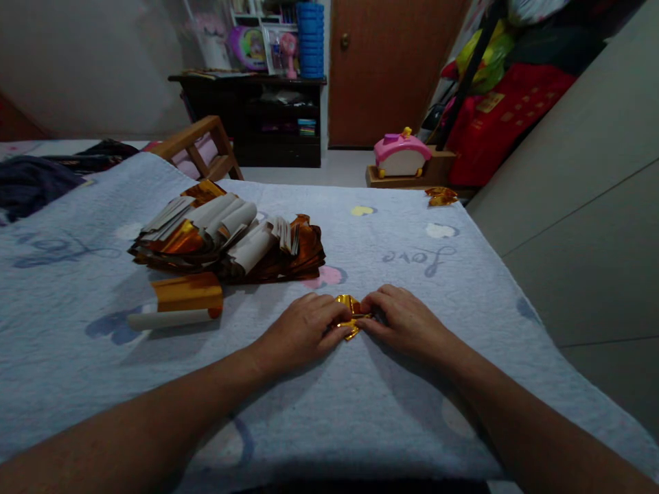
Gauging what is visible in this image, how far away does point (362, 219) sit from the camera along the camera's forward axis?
0.476 meters

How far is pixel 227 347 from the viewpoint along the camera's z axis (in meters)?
0.272

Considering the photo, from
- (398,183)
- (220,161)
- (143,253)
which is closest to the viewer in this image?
(143,253)

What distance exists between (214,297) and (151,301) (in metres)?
0.089

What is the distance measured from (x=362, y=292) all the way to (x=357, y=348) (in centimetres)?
10.1

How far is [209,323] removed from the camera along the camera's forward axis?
293 mm

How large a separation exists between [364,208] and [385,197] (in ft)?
0.278

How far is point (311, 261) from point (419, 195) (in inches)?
15.30

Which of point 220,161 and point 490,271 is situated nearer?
point 490,271

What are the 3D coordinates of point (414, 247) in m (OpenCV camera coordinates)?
(0.164, 0.001, 0.413)

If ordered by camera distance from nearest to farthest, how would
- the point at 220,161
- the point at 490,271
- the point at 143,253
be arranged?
the point at 143,253 < the point at 490,271 < the point at 220,161

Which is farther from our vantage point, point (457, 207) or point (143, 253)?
point (457, 207)

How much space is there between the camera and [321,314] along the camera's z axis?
247 millimetres

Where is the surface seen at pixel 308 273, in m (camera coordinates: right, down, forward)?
(-0.034, 0.056, 0.346)

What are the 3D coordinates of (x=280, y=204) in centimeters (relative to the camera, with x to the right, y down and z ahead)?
(-11.8, -13.7, 51.2)

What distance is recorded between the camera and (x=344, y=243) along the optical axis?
16.39 inches

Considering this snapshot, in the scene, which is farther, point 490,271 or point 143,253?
point 490,271

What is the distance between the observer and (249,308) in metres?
0.312

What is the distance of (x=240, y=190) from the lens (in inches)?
21.25

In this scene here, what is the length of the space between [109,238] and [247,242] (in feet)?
0.936

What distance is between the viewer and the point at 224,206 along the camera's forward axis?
30.9cm

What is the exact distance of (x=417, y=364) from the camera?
9.52 inches

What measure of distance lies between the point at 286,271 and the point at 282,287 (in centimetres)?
3.4
